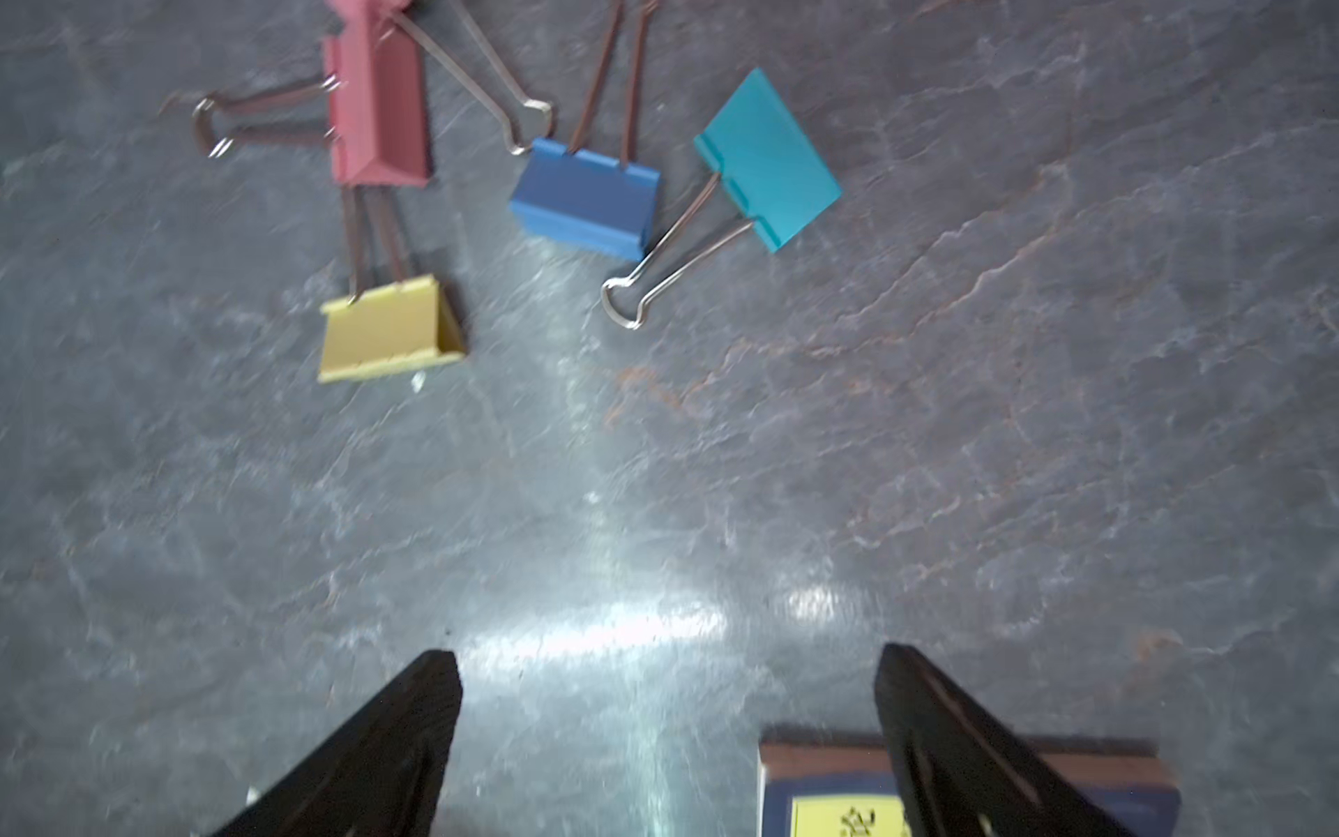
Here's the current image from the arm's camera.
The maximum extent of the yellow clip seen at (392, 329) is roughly 5.4cm.
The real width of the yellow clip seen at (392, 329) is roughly 3.6cm.
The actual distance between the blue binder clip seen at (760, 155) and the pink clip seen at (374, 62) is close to 14.5cm.
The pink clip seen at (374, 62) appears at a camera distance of 17.1cm.
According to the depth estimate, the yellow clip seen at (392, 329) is 19.0cm from the camera.
